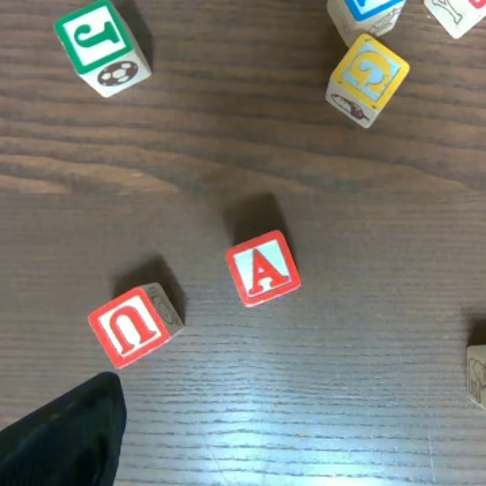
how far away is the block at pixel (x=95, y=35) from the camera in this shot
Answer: 211 millimetres.
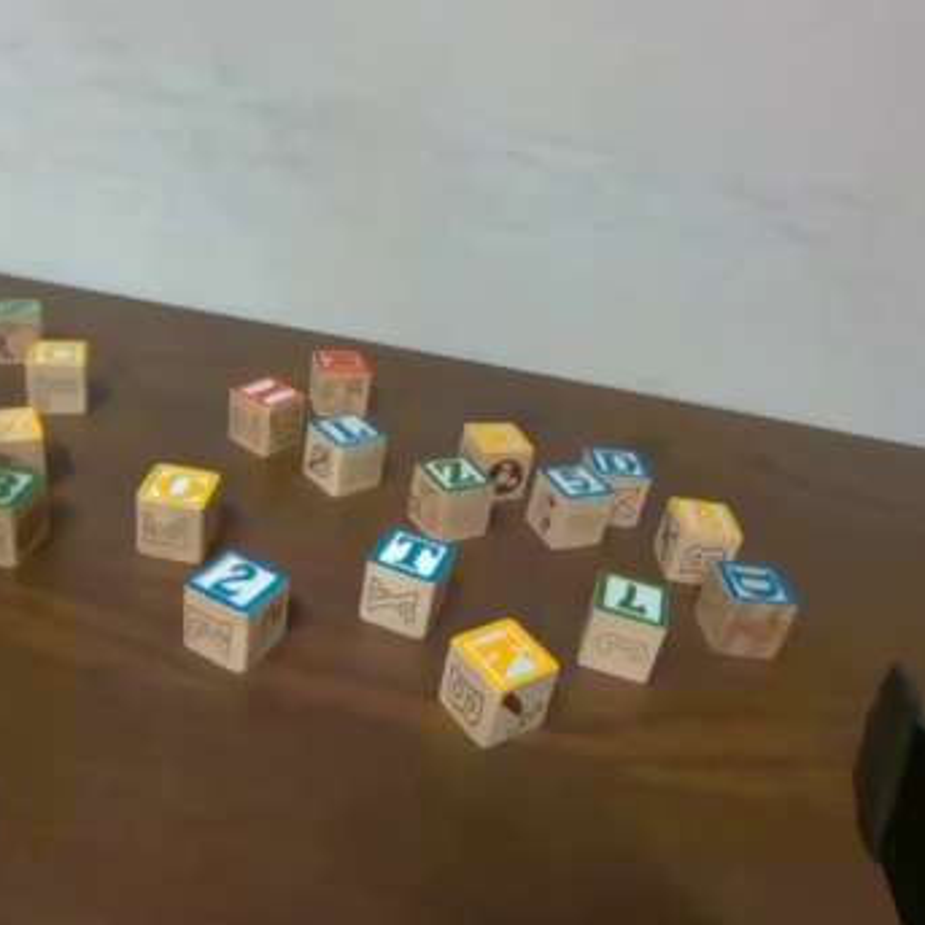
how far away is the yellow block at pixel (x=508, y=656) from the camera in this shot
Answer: 313 millimetres.
